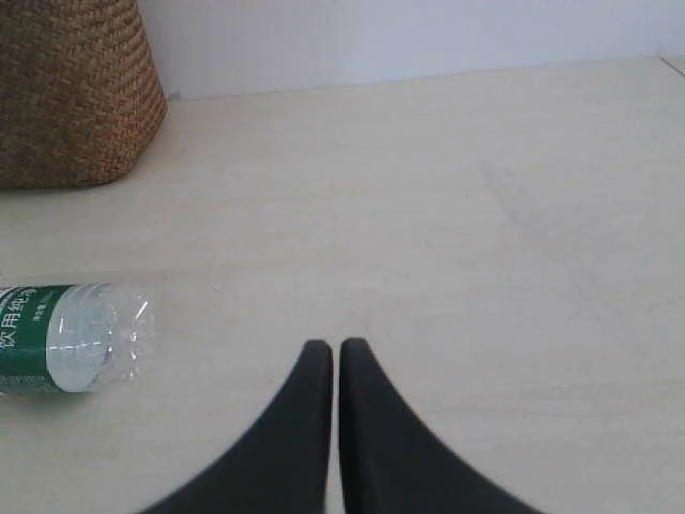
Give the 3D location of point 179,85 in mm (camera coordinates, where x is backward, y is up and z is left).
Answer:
(-627, 177, 191)

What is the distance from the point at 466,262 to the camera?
0.364 meters

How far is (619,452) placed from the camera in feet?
0.815

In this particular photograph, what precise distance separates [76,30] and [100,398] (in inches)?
11.05

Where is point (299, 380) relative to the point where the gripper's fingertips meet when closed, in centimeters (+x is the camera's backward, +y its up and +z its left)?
(2.5, 0.6, 0.7)

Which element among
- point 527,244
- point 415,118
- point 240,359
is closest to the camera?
point 240,359

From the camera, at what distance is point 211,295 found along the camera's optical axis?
1.186 ft

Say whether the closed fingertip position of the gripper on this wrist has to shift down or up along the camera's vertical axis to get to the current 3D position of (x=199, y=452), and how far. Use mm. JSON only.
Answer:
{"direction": "down", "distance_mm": 78}

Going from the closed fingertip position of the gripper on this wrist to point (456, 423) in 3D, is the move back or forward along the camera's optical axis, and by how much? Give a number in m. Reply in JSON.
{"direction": "forward", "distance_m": 0.147}

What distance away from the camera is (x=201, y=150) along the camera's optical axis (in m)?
0.535

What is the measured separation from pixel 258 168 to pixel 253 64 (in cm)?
18.0

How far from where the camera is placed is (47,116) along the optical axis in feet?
1.407

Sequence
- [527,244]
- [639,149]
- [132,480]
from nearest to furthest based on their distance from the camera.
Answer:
1. [132,480]
2. [527,244]
3. [639,149]

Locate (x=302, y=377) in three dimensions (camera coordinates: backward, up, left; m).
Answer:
(-0.096, -0.026, 0.007)

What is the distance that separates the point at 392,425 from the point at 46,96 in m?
0.437

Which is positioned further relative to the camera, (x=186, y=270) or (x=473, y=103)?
(x=473, y=103)

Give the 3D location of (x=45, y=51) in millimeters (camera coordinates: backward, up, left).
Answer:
(-400, 137, 222)

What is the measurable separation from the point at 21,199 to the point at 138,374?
27.0 cm

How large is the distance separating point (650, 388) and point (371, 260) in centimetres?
18.0

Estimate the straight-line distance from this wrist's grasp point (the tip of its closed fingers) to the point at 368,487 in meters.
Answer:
0.056

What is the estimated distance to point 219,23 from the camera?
57.9cm

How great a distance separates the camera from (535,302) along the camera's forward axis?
32.9 cm

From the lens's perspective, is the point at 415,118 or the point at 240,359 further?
the point at 415,118

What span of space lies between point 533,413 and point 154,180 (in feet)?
1.247

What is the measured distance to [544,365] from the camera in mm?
291

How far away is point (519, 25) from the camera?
592 mm

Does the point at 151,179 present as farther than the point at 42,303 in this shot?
Yes
